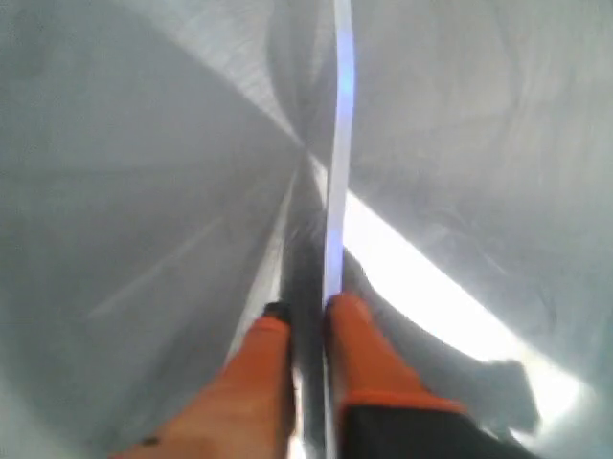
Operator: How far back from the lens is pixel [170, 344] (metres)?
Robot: 0.14 m
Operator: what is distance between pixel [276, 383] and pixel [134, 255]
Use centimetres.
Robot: 8 cm
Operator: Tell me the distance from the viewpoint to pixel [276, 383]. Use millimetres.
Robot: 80 mm
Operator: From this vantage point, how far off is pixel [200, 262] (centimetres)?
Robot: 14 cm
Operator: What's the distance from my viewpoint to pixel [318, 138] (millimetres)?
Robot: 147 mm
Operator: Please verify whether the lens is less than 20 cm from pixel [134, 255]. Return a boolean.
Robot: True
